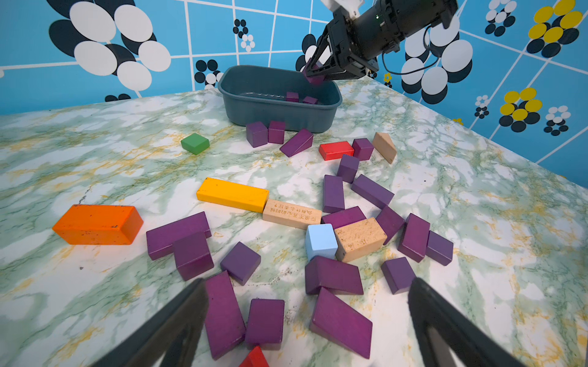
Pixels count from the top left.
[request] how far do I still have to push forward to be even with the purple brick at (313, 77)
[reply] Something like 32.7 cm.
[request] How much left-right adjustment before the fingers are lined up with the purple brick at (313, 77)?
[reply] About 1.6 cm right, I think.
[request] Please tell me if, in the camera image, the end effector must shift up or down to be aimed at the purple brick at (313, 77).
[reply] Up in the wrist-cam view.
